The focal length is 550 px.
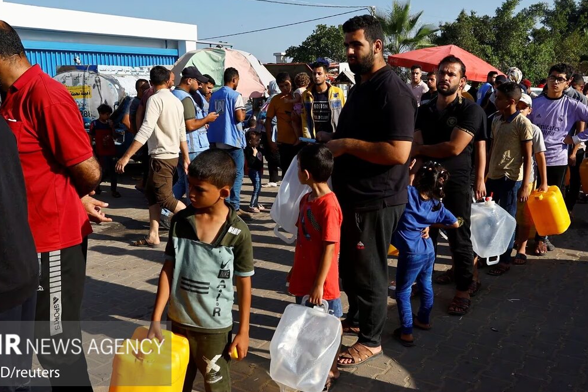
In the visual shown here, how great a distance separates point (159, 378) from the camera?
7.90ft

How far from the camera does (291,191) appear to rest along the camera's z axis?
13.1 feet

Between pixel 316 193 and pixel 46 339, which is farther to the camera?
pixel 316 193

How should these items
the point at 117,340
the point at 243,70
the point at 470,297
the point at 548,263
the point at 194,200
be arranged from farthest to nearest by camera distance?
1. the point at 243,70
2. the point at 548,263
3. the point at 470,297
4. the point at 117,340
5. the point at 194,200

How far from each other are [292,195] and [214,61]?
10778 mm

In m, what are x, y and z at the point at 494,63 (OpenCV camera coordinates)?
(9.61, -6.35, 26.90)

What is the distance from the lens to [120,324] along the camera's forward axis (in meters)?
4.38

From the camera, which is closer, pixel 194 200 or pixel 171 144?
pixel 194 200

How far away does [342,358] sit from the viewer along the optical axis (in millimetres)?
3696

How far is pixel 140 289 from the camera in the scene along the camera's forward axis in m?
5.16

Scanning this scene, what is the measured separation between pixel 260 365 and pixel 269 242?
3.11 m

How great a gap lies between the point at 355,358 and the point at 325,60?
162 inches

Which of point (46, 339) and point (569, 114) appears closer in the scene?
point (46, 339)

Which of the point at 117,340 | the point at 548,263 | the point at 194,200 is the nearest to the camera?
the point at 194,200

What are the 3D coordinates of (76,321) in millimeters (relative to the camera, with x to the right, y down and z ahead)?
(-1111, 642, 2802)

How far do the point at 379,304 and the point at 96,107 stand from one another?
31.4ft

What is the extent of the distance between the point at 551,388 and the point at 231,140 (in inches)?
195

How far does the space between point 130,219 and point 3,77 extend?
5607 mm

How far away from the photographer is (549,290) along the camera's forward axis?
17.2ft

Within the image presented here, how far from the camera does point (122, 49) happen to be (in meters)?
21.4

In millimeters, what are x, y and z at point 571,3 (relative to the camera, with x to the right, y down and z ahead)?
(21062, -14600, 42843)

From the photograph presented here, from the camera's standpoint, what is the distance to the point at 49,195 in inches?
102

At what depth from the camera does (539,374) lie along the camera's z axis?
3.65 m
